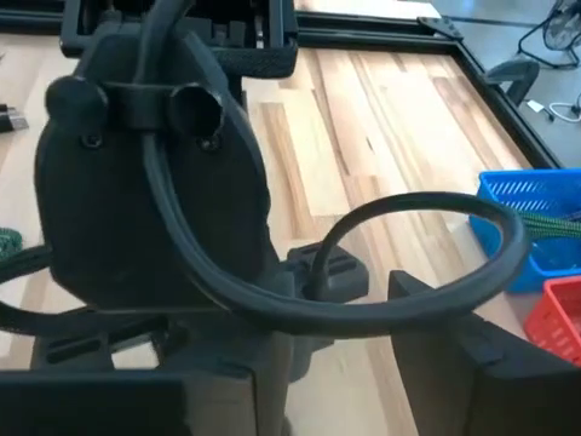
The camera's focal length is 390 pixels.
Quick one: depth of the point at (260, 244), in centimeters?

10.9 cm

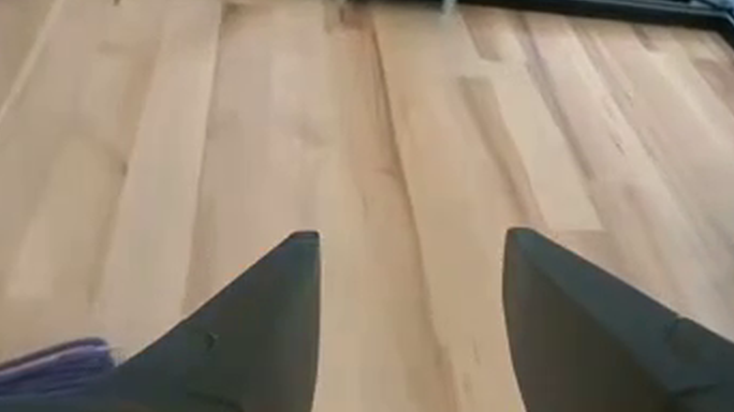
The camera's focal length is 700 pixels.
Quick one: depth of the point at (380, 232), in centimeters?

44.2 cm

